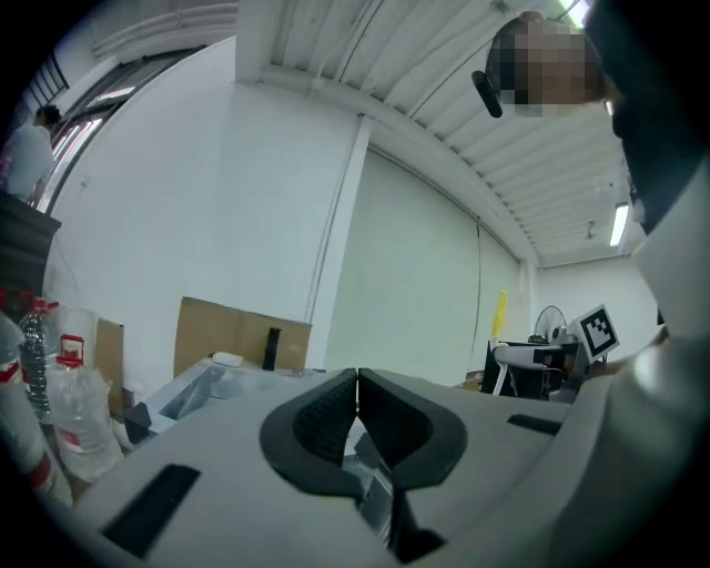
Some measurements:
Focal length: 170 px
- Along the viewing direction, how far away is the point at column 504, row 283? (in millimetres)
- about 2144 mm
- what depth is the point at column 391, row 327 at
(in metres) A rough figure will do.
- about 1.19 m
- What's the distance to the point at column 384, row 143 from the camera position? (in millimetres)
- about 1276 mm
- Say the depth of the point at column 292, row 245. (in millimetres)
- about 806 mm
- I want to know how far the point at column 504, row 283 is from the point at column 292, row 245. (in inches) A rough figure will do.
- about 118 in
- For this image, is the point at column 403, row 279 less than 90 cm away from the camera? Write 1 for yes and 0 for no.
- 0
